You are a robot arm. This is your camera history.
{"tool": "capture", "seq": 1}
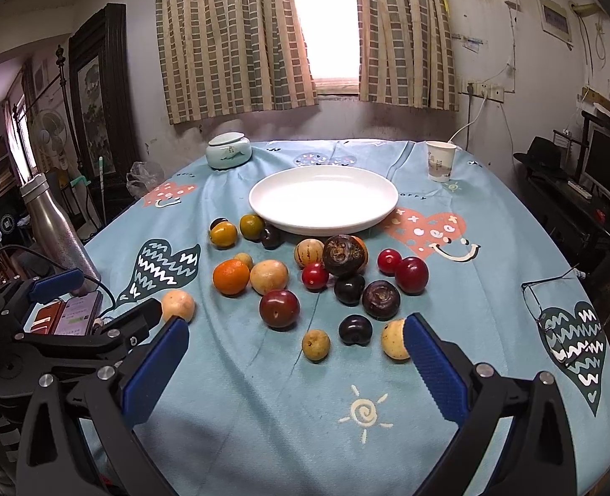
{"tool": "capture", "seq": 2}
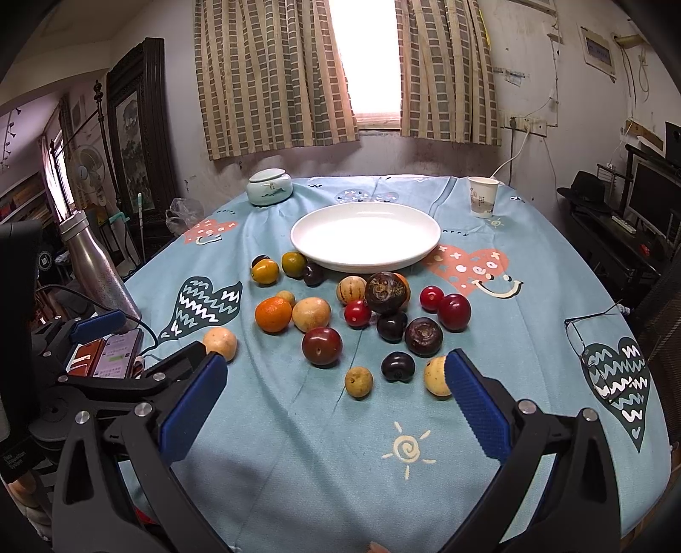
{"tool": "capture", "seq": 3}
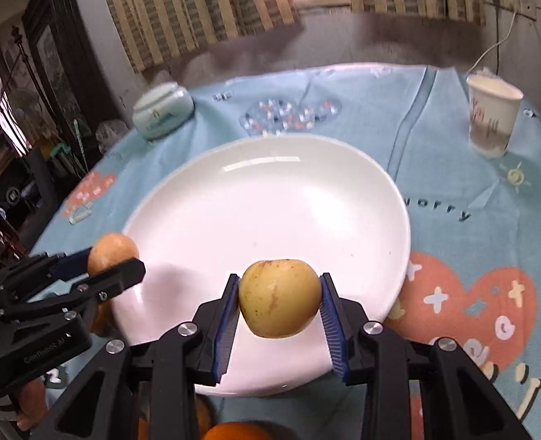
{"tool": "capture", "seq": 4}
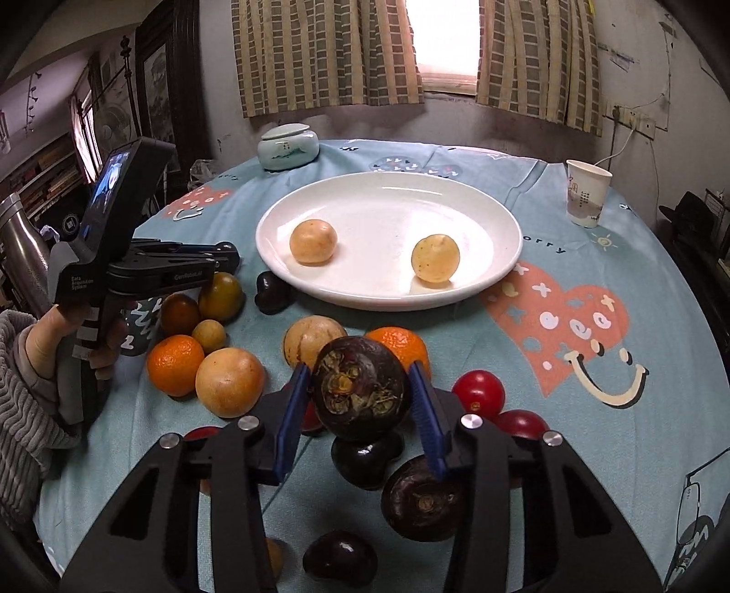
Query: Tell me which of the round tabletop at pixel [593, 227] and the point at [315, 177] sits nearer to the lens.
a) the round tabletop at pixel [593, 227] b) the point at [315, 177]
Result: a
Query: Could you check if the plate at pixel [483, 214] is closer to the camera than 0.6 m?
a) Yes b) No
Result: a
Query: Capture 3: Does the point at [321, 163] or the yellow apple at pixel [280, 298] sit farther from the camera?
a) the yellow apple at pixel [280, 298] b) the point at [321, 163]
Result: b
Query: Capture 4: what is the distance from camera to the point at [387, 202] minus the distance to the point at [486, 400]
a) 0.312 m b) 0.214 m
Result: b
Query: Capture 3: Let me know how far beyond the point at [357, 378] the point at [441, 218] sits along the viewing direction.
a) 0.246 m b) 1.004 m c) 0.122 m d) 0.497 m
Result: c
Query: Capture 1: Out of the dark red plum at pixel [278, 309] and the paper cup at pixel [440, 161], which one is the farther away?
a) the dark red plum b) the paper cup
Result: b
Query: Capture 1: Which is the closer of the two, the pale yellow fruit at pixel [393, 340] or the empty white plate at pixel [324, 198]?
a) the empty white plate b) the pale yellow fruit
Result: b
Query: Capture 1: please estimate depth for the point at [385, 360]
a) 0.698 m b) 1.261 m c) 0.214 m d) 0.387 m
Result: c
